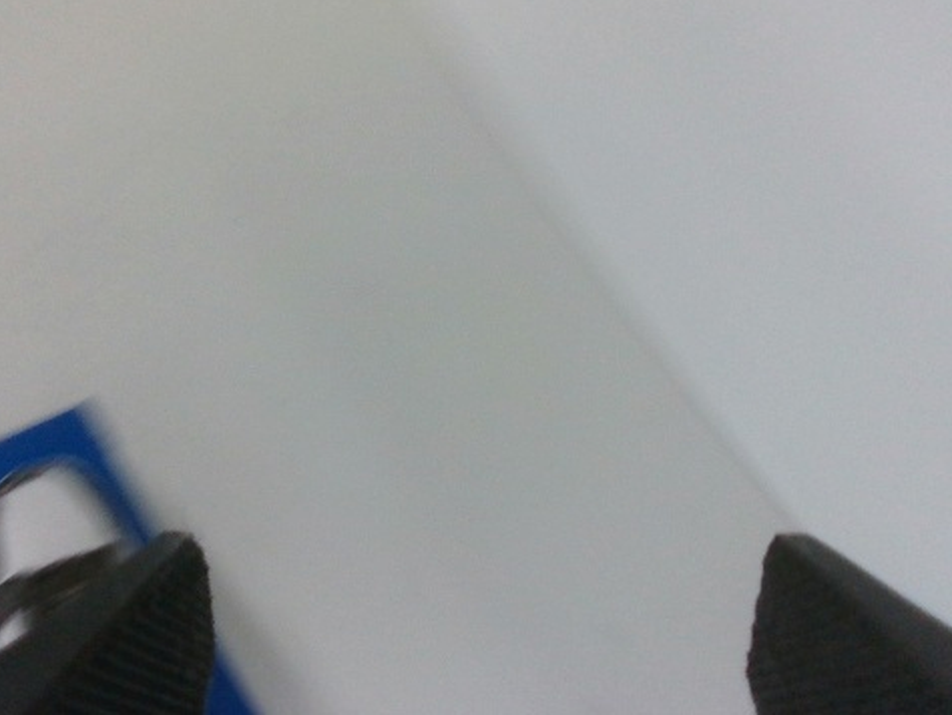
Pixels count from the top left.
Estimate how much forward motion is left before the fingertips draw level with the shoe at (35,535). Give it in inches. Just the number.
8.7
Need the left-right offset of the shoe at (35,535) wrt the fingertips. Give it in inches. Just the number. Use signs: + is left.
6.8
